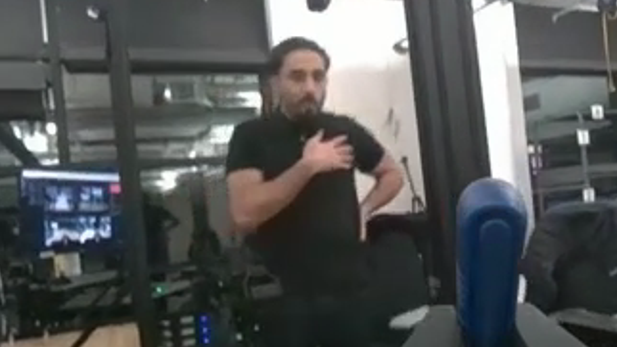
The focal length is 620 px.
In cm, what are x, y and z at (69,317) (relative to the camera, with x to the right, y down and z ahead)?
(-87.0, 54.2, 249.1)

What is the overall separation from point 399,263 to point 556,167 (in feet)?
8.64

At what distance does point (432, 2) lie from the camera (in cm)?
38.4

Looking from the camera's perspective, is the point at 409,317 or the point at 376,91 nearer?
the point at 409,317

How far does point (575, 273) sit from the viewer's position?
6.232 feet

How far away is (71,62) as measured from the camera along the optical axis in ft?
14.95

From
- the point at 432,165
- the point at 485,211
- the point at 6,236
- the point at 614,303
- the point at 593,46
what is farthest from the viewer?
the point at 593,46

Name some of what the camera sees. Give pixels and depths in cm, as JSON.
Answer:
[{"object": "thin blue razor", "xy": [487, 292], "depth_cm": 8.8}]

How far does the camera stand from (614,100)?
4879 millimetres

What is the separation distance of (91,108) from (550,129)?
335.6 centimetres

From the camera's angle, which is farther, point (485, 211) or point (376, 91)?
point (376, 91)

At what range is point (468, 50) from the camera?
38.2 centimetres

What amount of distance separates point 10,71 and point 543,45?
391.7cm

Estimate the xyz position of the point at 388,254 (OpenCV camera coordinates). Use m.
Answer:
(0.346, 0.346, 2.642)

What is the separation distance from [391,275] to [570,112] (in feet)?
9.85

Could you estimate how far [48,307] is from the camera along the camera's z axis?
259.6 cm

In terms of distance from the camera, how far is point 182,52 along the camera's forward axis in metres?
4.78

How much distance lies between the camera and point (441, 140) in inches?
14.96
